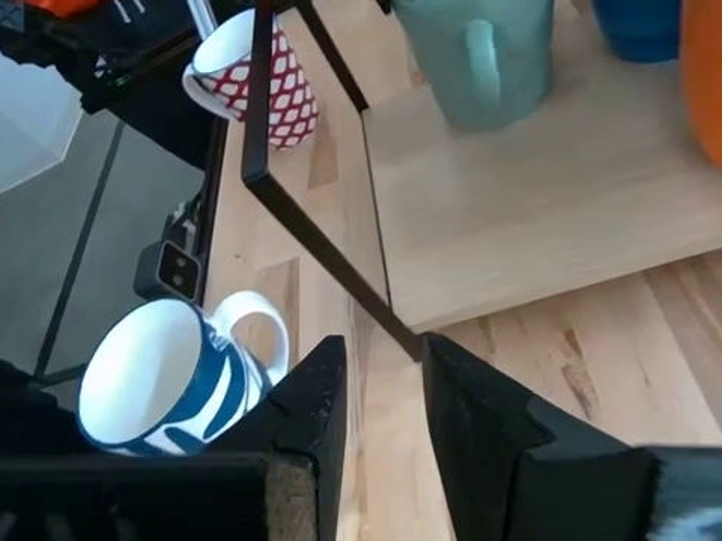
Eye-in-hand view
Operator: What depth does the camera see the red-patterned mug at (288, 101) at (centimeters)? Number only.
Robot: 43.6
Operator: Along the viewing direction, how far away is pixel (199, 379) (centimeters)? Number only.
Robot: 23.3
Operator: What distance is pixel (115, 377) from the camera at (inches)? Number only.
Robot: 10.6
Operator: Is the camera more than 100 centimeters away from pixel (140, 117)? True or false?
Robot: False
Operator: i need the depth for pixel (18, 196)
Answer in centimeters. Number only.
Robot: 297.7
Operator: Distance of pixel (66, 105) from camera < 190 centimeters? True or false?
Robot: False
